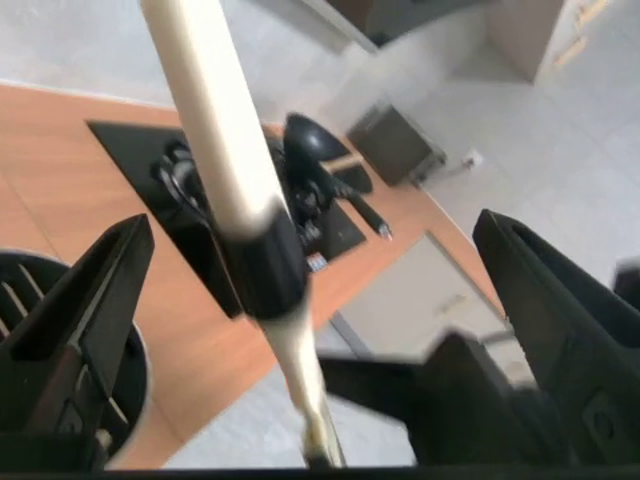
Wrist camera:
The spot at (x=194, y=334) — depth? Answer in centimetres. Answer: 60 cm
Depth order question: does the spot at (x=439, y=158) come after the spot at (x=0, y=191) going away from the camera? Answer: Yes
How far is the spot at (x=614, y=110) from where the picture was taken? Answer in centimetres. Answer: 173 cm
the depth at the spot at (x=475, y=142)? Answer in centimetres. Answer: 191 cm
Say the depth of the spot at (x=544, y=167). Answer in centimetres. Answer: 184 cm
